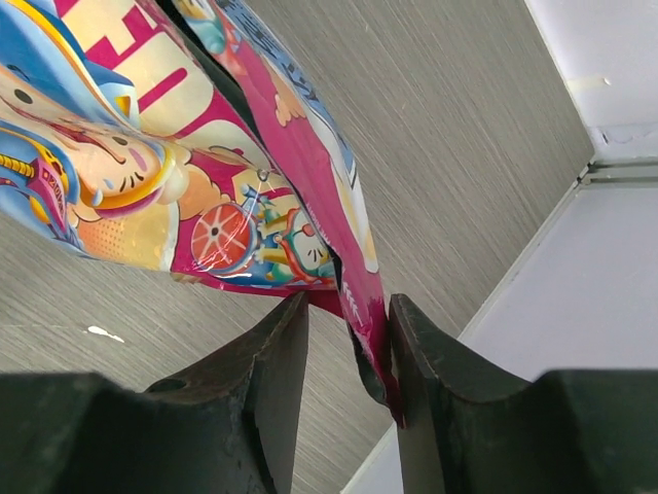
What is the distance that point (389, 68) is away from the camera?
43.3cm

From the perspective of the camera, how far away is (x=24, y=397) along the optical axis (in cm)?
3.4

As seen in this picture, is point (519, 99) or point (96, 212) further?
point (519, 99)

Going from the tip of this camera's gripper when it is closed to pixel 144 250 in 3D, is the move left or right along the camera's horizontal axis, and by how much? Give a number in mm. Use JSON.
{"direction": "left", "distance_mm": 64}

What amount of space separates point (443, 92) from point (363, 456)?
1.300ft

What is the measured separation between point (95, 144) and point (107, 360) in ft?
0.83

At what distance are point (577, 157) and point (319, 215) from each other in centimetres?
58.7

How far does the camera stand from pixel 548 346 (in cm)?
48.6

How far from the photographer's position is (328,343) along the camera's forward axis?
43.6cm

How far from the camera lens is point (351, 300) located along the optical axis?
109mm

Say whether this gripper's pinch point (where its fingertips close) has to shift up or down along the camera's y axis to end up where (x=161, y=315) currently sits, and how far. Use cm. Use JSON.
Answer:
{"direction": "down", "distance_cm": 3.8}

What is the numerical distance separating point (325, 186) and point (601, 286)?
0.51 metres

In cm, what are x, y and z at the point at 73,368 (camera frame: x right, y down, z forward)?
(-19.1, 9.1, 34.2)

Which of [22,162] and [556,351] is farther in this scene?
[556,351]

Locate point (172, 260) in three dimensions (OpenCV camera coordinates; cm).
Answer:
(-4.8, 0.4, 13.9)

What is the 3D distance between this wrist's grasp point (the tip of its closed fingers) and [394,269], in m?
0.32

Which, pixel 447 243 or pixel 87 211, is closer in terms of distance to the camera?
pixel 87 211

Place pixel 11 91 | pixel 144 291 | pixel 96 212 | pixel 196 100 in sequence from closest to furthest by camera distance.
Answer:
pixel 196 100 < pixel 11 91 < pixel 96 212 < pixel 144 291

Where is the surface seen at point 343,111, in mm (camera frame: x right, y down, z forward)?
(15, -127, 417)

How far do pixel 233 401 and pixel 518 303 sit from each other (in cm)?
55.5

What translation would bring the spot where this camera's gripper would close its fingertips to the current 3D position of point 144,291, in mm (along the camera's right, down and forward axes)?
(-150, 18, 209)

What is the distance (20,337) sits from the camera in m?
0.33

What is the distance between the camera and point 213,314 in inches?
15.10

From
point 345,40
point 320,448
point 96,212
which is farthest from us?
point 320,448

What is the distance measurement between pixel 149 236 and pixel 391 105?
34.7 centimetres

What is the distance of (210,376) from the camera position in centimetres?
7.7

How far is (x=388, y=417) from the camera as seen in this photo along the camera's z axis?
0.48 m
